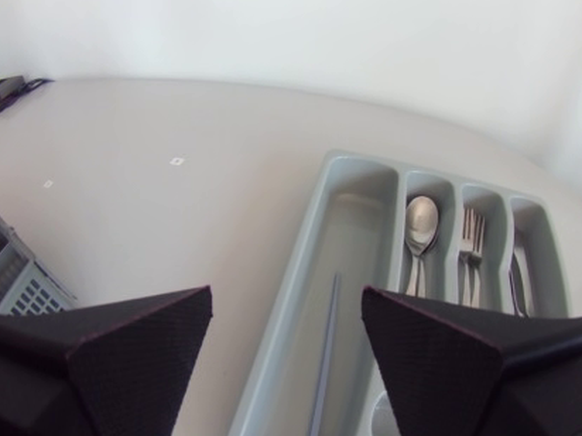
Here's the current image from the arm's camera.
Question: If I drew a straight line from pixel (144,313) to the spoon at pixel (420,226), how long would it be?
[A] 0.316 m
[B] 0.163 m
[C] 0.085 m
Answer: A

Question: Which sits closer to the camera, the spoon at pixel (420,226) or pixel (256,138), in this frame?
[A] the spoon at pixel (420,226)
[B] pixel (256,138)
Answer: A

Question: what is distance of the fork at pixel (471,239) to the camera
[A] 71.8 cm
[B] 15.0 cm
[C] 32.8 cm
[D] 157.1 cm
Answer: C

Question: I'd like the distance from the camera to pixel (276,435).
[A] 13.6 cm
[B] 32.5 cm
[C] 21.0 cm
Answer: C

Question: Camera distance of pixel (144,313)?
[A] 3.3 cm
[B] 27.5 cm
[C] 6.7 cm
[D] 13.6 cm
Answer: C

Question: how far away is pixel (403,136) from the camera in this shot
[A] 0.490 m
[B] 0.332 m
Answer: A

